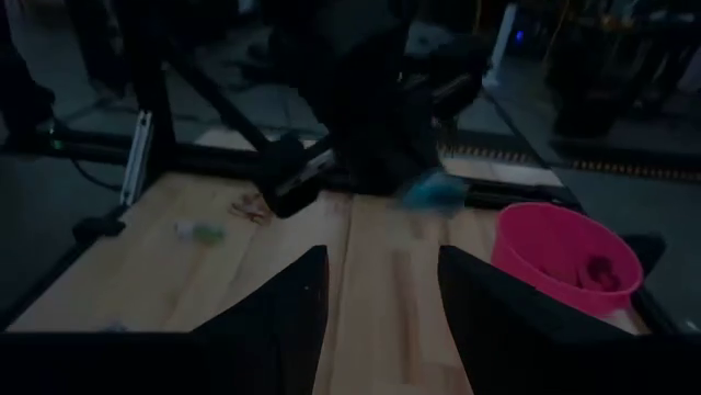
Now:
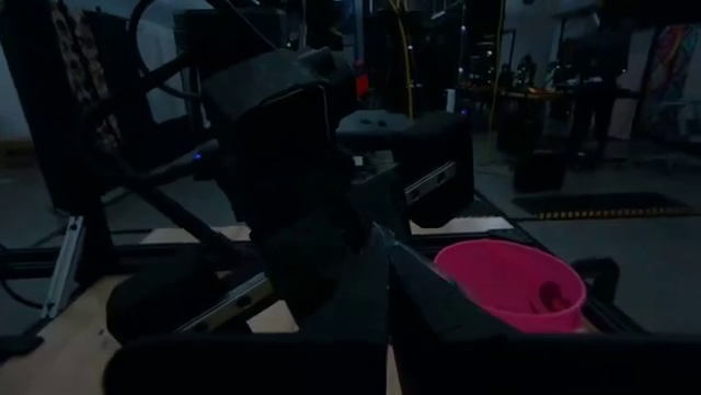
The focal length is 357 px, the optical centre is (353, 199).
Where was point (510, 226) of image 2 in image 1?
[560, 183]
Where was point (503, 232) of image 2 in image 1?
[554, 189]
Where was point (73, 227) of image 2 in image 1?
[143, 122]
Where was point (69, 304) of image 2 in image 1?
[141, 195]
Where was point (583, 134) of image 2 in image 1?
[647, 81]
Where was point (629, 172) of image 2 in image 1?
[683, 131]
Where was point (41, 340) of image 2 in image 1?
[123, 225]
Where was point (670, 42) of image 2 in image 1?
out of view
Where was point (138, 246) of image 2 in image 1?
[196, 146]
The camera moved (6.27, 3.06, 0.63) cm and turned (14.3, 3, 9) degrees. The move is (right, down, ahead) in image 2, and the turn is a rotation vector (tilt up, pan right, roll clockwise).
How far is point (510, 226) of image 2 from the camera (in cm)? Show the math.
Same point in image 1: (560, 183)
Lens distortion: small
With the camera's turn undone = (560, 183) rotated by (-14.3, -3, -9) degrees = (539, 241)
Parallax in x = 539 − 510 = 29 px
Pixels from centre = 539 − 353 = 186 px
Depth = (focal length × move right − pixels from centre × move ahead) / parallax = (357 × 6.27 − 186 × 0.63) / 29 = (2238.39 − 117.18) / 29 = 2121.21 / 29 = 73.1 cm
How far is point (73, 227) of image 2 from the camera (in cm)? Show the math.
Same point in image 1: (143, 122)
Lens distortion: small
With the camera's turn undone = (143, 122) rotated by (-14.3, -3, -9) degrees = (117, 247)
Parallax in x = 117 − 73 = 44 px
Pixels from centre = 117 − 353 = -236 px
Depth = (focal length × move right − pixels from centre × move ahead) / parallax = (357 × 6.27 − (-236) × 0.63) / 44 = (2238.39 − (-148.68)) / 44 = 2387.07 / 44 = 54.3 cm
